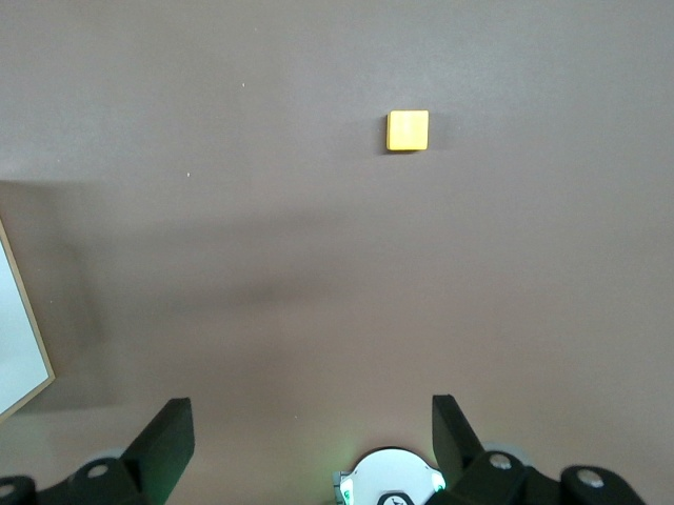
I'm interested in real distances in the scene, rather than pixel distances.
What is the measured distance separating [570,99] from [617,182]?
0.14 meters

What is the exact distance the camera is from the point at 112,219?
624 mm

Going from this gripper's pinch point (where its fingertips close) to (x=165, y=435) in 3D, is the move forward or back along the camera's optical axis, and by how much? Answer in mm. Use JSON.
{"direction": "back", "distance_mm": 38}

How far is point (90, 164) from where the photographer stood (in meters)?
0.60

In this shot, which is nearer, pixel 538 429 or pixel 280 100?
pixel 280 100

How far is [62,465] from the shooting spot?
756mm

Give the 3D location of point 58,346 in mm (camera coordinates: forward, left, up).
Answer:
(688, 479, -158)

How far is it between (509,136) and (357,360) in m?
0.41

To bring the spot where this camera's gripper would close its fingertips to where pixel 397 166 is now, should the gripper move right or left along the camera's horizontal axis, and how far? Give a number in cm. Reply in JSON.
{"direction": "right", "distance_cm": 9.4}

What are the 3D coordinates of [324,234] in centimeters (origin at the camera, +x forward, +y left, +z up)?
(61.9, 2.2, 3.0)

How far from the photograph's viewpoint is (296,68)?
1.831 feet

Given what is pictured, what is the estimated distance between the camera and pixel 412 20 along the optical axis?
53.7 cm

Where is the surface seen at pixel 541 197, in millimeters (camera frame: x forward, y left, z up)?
(592, -295, 83)

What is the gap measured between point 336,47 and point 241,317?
1.401 feet

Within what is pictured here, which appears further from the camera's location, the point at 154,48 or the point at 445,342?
the point at 445,342

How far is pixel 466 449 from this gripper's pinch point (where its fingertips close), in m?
0.07

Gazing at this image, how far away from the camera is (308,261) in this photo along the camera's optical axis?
631mm

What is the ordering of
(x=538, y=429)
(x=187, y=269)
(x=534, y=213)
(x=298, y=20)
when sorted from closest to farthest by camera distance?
1. (x=298, y=20)
2. (x=534, y=213)
3. (x=187, y=269)
4. (x=538, y=429)

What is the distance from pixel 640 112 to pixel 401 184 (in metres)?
0.34

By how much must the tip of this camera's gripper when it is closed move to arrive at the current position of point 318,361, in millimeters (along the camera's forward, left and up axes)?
(513, 24, -119)

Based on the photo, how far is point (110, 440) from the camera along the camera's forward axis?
2.415 ft

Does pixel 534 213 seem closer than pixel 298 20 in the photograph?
No

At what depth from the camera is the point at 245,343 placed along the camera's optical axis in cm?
67.4

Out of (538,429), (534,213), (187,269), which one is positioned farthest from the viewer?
(538,429)

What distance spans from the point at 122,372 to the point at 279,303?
30.9 centimetres

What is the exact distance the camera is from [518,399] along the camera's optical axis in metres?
0.68

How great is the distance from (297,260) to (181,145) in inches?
9.40
